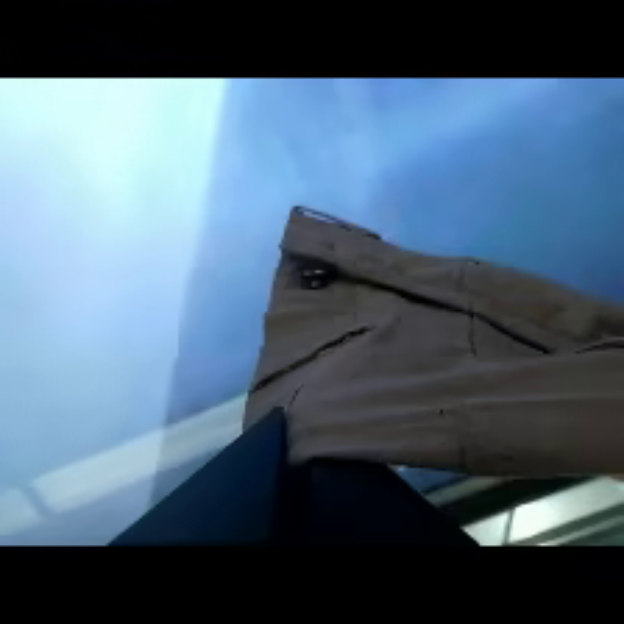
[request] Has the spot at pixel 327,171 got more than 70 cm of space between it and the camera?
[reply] No
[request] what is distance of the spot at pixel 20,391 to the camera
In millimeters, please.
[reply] Approximately 459 mm
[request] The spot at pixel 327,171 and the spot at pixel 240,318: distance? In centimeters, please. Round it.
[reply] Approximately 11 cm
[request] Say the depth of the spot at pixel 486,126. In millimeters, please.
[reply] Approximately 354 mm
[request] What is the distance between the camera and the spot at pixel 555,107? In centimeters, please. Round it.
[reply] Approximately 35 cm
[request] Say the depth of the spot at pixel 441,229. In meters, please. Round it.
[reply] Approximately 0.38 m
